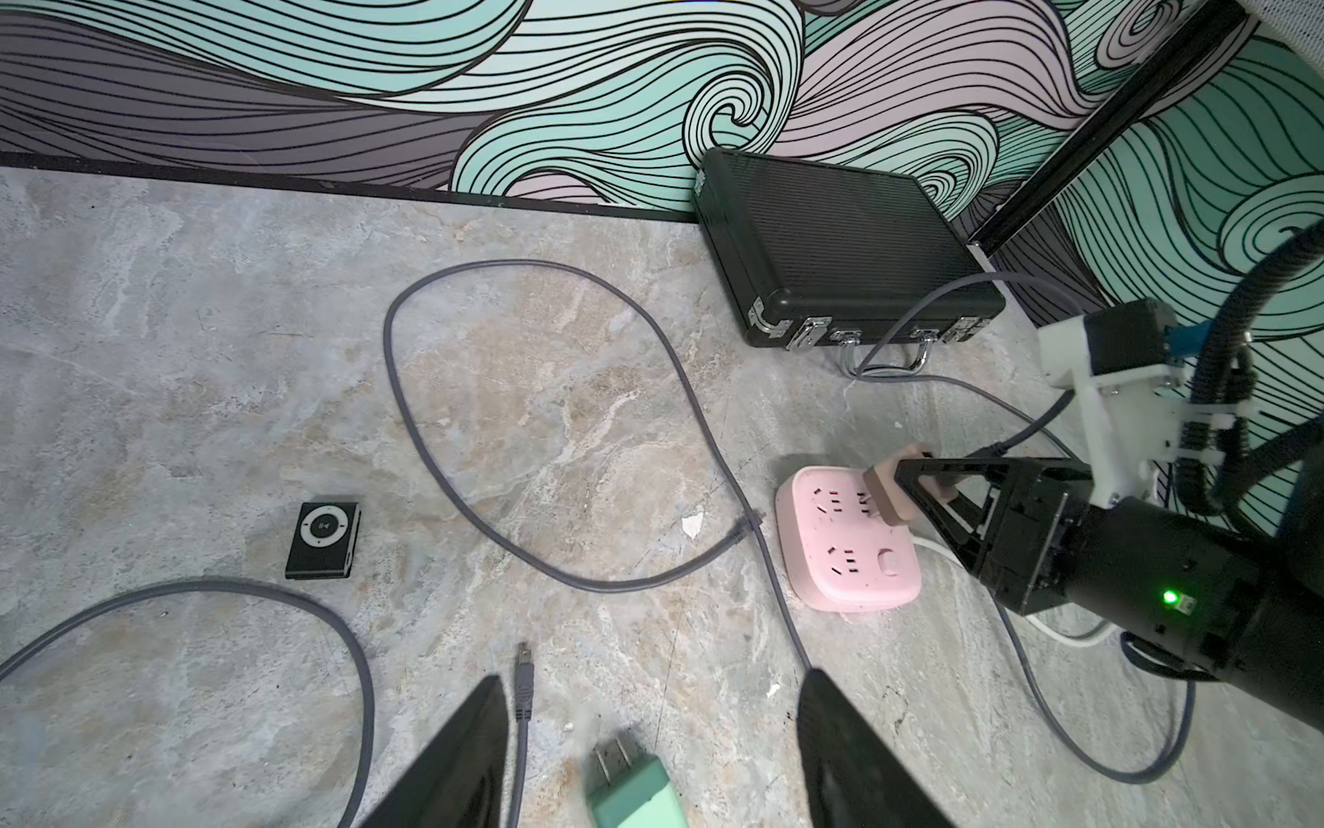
Question: Would you mind estimating how wide the pink power strip is? Tell me briefly.
Answer: Probably around 9.4 cm.

Question: Find the distance between the pink power strip and the camera. Tell me briefly.
Answer: Close to 32.6 cm.

Question: how far away is the green adapter from the camera in this shot
Tell me briefly.
Answer: The depth is 23.6 cm.

